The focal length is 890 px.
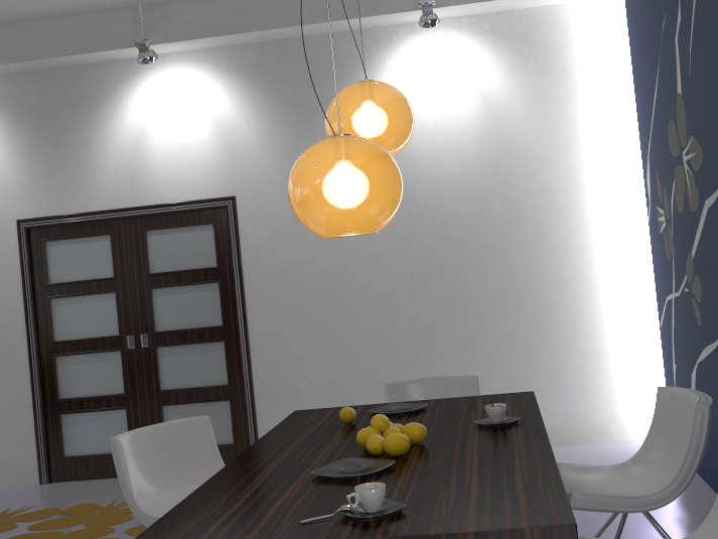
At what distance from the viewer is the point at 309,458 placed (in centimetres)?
312

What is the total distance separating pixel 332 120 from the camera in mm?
3470

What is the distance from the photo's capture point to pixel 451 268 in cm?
657

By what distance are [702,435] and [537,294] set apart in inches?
127

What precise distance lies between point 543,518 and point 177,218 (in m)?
5.17

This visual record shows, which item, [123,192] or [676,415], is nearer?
[676,415]

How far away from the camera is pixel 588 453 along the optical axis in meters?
6.13

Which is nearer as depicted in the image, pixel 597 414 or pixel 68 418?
pixel 597 414

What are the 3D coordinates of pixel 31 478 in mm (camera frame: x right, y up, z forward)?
(-2536, -1614, 7067)

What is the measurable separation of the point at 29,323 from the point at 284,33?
2.99 metres

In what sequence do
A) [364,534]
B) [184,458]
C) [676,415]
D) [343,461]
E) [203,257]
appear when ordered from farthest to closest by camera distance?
1. [203,257]
2. [184,458]
3. [676,415]
4. [343,461]
5. [364,534]

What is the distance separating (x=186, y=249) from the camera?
6.90 m

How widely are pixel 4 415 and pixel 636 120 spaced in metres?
5.30

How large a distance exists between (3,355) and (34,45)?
2393mm

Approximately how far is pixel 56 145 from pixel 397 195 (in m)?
5.02

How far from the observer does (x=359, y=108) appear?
11.2 ft

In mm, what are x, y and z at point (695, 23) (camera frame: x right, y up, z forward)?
(1630, 1190, 4244)

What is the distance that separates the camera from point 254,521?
2.40 m

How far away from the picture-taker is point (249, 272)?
6790mm

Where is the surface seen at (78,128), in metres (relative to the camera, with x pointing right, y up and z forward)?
(-2.18, 1.09, 6.97)

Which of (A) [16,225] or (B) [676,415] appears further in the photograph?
(A) [16,225]

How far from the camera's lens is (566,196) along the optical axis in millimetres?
6438

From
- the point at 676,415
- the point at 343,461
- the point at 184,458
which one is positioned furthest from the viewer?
the point at 184,458
